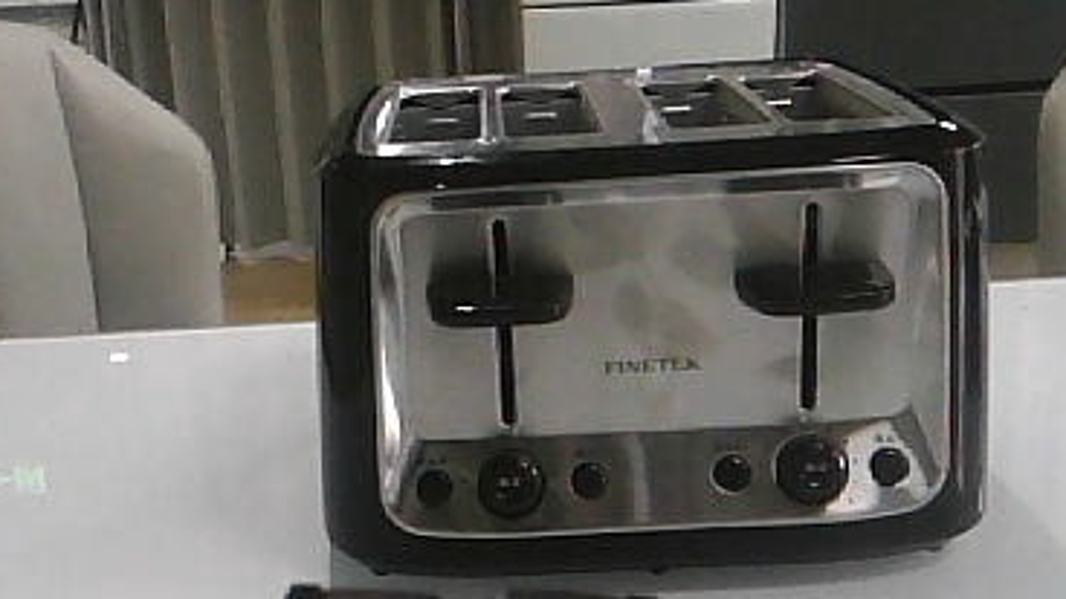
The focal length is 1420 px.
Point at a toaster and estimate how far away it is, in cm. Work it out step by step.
Pixel: (656, 311)
Endpoints: (319, 333), (984, 303)
Apparent size = sqrt((984 - 319)^2 + (333 - 303)^2) = 666 px
True size: about 24.8 cm
Depth = focal length * true size / apparent size = 1420 * 24.8 / 666 = 52.9 cm
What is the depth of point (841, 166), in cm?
50.9
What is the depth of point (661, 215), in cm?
51.4
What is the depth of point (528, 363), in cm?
53.5
